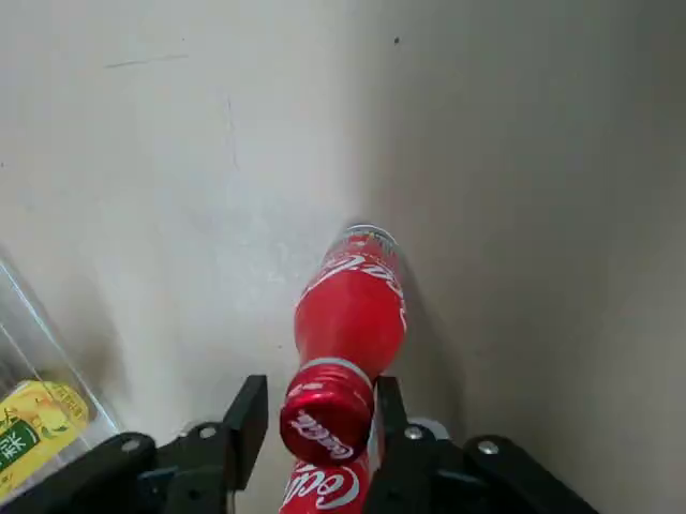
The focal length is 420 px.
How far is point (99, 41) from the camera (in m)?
0.276
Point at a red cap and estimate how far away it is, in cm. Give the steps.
Pixel: (327, 411)
Opposite edges: (317, 465), (336, 358)
Size in pixels = sqrt((336 - 317)^2 + (465 - 358)^2) = 109 px
Actual size: about 3.2 cm
Distance = focal length * actual size / size in pixels = 420 * 3.2 / 109 = 12.3 cm
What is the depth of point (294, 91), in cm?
27.0
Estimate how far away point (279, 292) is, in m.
0.313
